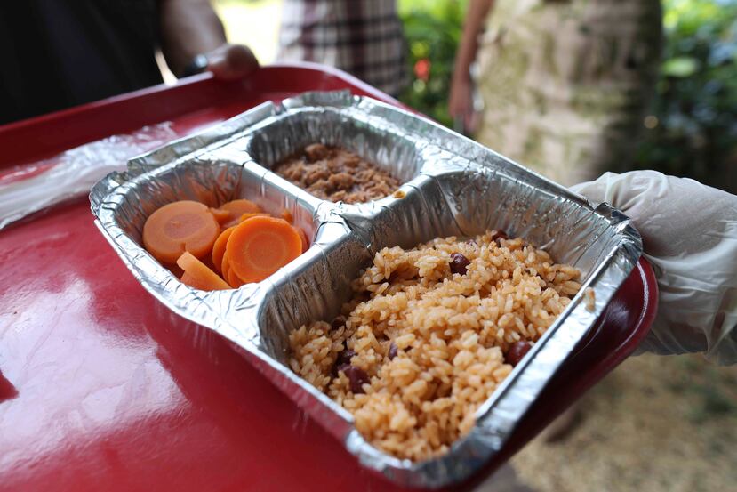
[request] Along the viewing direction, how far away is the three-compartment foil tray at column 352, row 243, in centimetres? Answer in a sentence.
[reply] The three-compartment foil tray at column 352, row 243 has a depth from the camera of 26.5 centimeters.
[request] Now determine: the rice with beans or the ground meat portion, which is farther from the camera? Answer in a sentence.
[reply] As for the rice with beans and the ground meat portion, the farther away is the ground meat portion.
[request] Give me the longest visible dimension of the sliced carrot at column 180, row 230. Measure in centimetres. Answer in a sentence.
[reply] The estimated length of the sliced carrot at column 180, row 230 is 3.2 centimeters.
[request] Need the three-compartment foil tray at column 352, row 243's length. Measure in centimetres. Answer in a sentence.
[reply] Physically, the three-compartment foil tray at column 352, row 243 is about 21.6 centimeters in length.
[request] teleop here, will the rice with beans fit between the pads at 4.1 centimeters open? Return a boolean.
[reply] false
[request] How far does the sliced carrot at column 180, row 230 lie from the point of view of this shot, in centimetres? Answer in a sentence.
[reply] The distance between the camera and the sliced carrot at column 180, row 230 comes out to 28.0 centimeters.
